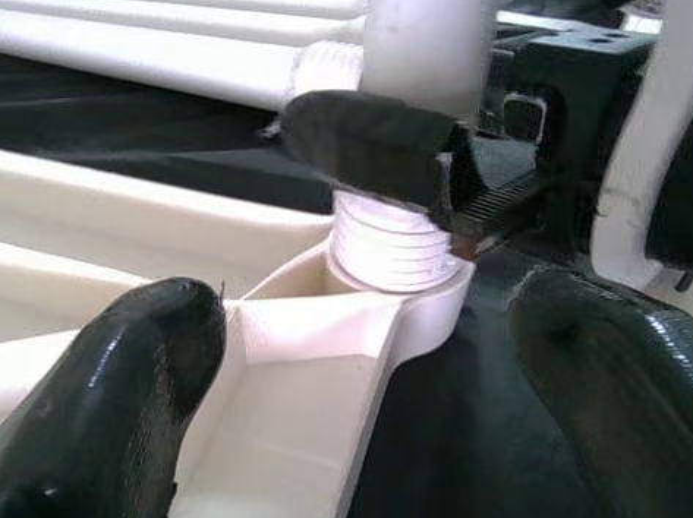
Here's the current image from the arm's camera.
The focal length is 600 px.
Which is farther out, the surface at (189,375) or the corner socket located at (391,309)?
It would be the corner socket located at (391,309).
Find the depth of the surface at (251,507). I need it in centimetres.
19.2 centimetres, roughly.
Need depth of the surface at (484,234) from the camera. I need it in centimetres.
Close to 14.1 centimetres.
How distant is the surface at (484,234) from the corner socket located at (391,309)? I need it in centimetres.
Around 8.9 centimetres, point to point.
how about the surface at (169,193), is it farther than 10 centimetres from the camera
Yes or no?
Yes.
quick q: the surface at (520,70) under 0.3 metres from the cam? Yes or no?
Yes.
